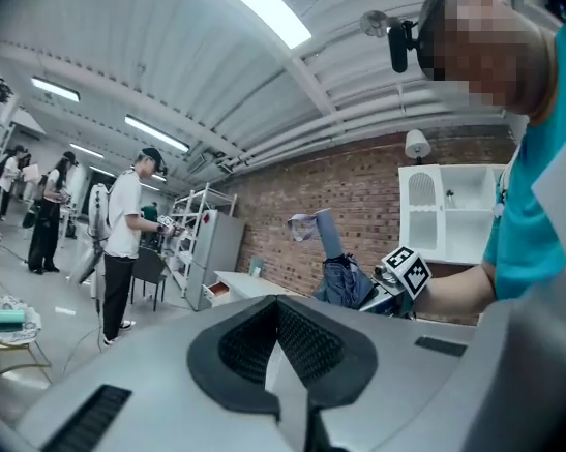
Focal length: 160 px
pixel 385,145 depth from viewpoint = 5 feet
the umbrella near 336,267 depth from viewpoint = 1 foot
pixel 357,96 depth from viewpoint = 5 feet
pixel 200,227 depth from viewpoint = 8 feet
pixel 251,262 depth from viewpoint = 7 feet
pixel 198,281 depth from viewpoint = 7 feet
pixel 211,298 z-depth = 5 feet
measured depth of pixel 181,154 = 11 feet
